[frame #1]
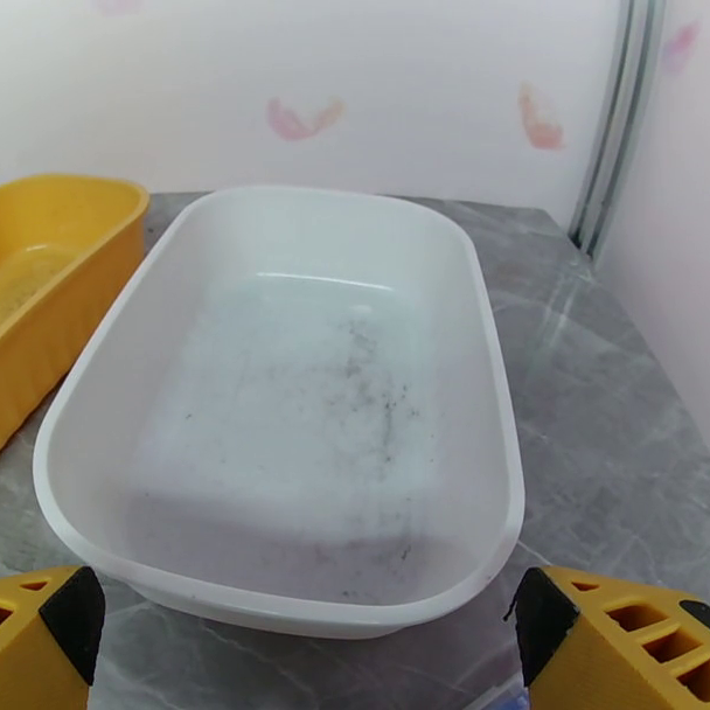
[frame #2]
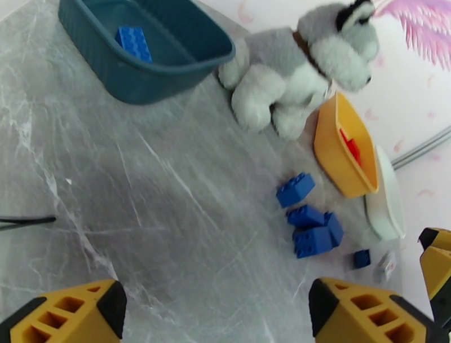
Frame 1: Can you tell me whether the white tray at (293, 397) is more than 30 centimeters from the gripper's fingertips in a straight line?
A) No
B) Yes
A) No

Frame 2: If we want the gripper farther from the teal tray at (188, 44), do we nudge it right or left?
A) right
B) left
A) right

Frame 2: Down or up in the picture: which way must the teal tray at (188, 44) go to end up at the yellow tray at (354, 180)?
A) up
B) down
B) down

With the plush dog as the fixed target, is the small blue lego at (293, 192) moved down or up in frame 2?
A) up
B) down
A) up

